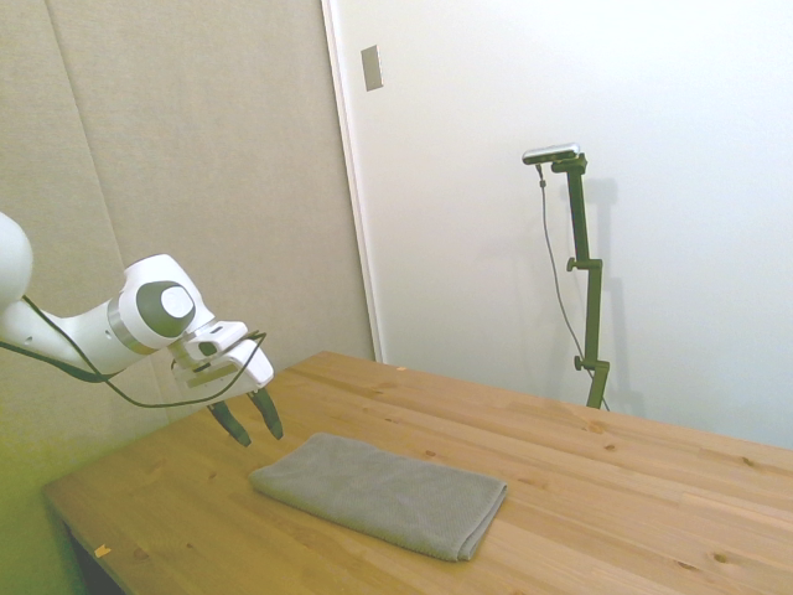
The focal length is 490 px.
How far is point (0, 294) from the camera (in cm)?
48.5
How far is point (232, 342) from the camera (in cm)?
75.1
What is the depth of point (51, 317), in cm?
64.3
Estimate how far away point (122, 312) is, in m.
0.66
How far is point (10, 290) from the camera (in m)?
0.49
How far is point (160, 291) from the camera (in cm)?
67.7
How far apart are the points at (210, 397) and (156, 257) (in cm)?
24.8
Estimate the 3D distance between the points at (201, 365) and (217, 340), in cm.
7.4
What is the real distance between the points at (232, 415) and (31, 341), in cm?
33.8
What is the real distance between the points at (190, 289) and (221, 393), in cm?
17.9
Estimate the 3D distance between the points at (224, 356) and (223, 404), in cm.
14.4
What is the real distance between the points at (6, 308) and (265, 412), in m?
0.39
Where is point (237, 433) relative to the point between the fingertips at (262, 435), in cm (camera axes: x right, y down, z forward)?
-4.6, -0.2, 1.0
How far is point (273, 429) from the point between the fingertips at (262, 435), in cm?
5.1
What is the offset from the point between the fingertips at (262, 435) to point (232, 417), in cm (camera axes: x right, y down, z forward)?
-5.5, -2.9, 1.2
